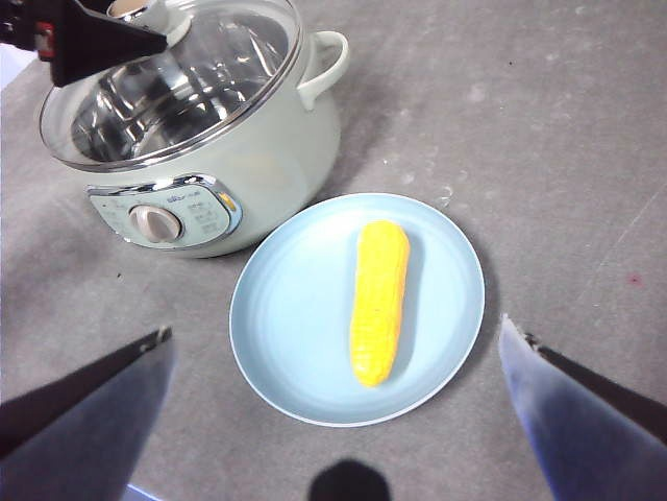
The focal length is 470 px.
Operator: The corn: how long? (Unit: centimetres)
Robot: 12.8 cm
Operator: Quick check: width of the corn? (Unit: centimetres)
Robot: 3.7 cm
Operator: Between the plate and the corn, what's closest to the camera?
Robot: The corn
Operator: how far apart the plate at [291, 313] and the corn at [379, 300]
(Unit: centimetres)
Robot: 8.8 cm
